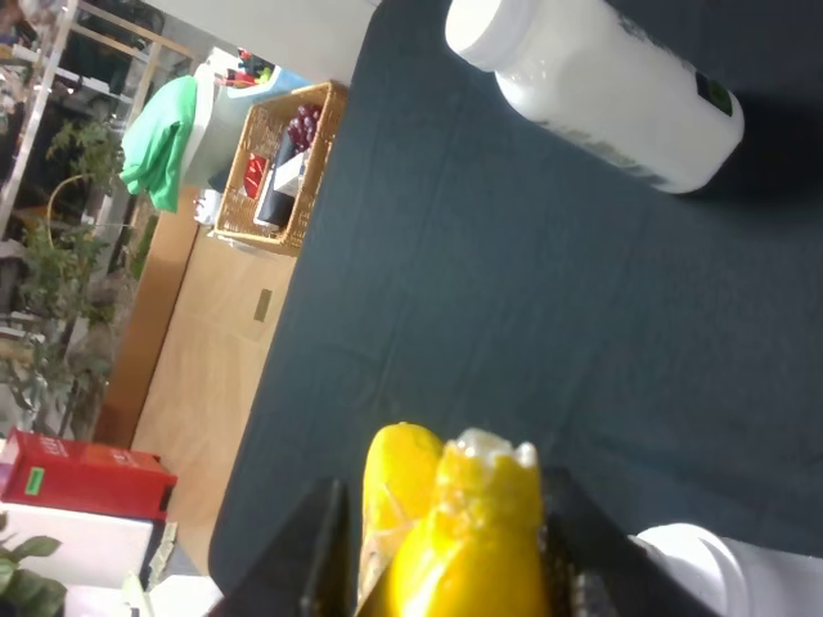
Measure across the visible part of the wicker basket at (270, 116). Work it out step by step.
Physical span ≈ 26.1 cm
Edges: (254, 245), (303, 89)
Span in pixels = √((303 − 254)² + (245 − 89)²) = 164 px
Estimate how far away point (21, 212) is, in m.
3.360
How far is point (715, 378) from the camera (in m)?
0.364
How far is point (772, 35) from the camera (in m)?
0.396
